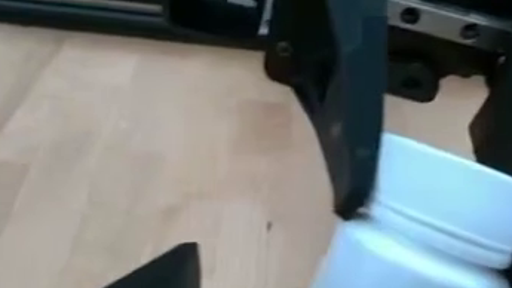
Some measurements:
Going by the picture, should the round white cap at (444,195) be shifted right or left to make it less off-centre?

left

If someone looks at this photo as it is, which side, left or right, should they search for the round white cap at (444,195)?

right

